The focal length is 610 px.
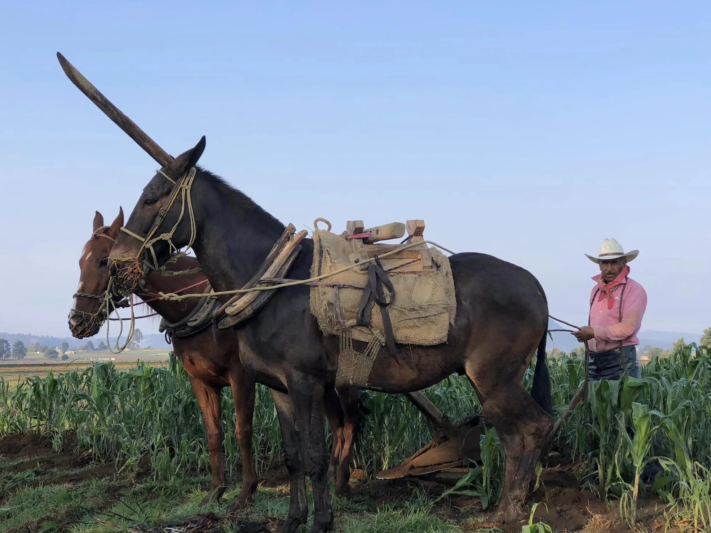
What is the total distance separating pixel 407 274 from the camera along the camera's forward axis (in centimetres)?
443

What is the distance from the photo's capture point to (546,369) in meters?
4.87

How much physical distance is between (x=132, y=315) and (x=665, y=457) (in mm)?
4246

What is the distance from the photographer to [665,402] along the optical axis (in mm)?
5561

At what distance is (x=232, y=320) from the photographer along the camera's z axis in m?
4.23

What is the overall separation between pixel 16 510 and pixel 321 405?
3.39m

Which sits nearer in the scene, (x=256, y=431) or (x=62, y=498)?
(x=62, y=498)

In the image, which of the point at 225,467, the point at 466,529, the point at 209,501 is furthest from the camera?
the point at 225,467

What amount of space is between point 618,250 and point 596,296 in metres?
0.51

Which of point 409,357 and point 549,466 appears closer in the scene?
point 409,357

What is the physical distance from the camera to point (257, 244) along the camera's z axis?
4.49m

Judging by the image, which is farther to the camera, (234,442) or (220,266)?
(234,442)

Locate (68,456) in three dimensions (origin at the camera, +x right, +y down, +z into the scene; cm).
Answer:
(-362, 240, 769)

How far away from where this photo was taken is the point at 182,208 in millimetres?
4302

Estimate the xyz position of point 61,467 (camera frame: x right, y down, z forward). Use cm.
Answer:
(-351, 240, 726)

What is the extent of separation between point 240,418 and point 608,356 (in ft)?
11.3

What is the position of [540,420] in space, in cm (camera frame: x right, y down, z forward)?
(134, 112, 441)

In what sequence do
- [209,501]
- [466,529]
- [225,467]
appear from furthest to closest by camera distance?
[225,467], [209,501], [466,529]

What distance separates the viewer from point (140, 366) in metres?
7.96

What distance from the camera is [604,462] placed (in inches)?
198

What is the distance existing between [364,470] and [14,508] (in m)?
3.28

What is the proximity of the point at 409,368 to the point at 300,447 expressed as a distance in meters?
0.97

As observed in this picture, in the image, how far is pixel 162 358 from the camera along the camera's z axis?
154ft
